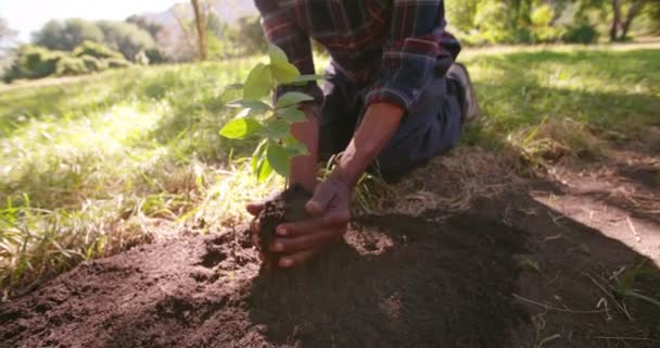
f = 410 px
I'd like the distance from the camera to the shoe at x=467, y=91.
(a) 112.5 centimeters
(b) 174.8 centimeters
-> (a)
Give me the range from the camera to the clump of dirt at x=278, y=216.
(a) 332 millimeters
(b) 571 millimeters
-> (b)
